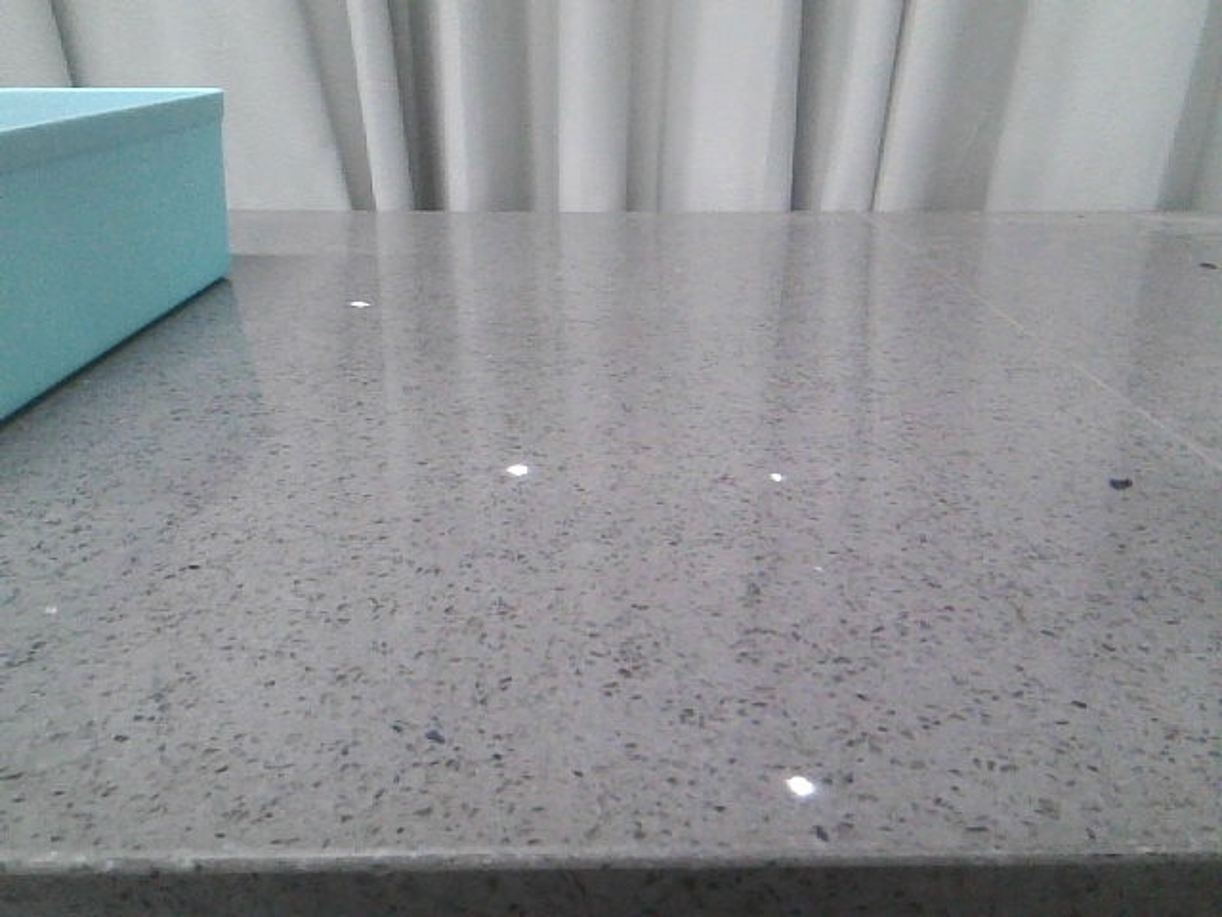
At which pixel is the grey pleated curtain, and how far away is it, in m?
(337, 106), 0.788 m
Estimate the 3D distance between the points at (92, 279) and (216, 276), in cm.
13.6
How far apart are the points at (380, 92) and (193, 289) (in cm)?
30.2
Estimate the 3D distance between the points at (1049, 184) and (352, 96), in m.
0.59
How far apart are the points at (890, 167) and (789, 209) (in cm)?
8.6
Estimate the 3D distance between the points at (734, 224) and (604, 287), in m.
0.12
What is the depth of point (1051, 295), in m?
0.81
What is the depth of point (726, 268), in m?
0.77
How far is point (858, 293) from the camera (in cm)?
77.5
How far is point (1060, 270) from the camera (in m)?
0.80
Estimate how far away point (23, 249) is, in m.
0.35
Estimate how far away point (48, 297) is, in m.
0.36
